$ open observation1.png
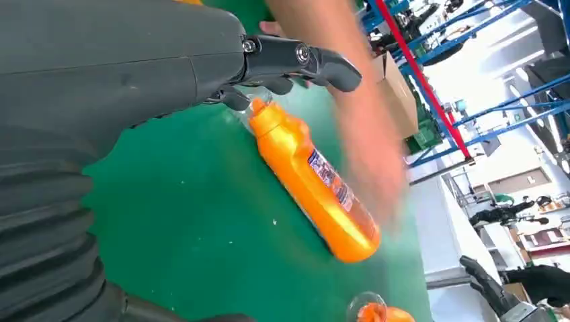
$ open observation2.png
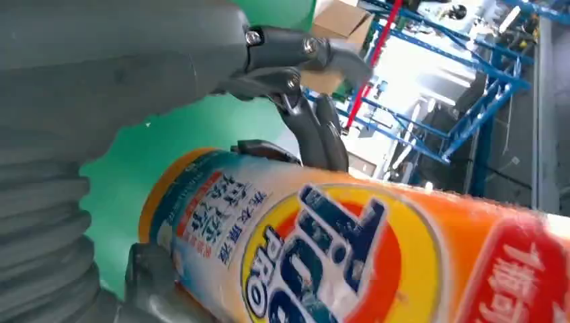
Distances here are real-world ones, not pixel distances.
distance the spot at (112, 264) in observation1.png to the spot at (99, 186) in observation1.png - 64 millimeters
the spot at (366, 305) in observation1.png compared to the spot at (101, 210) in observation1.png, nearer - the spot at (101, 210) in observation1.png
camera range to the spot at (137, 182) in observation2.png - 410 millimeters
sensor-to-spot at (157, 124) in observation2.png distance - 408 millimeters
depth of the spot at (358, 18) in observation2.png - 777 millimeters
